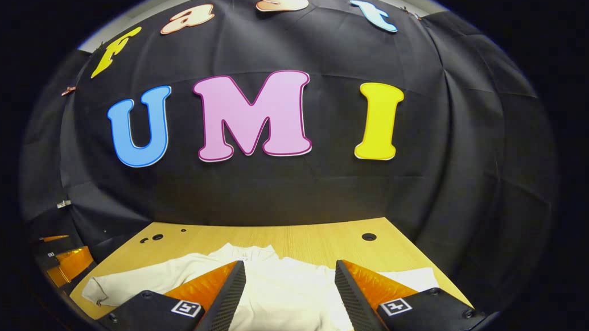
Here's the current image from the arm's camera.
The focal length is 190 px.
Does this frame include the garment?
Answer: Yes.
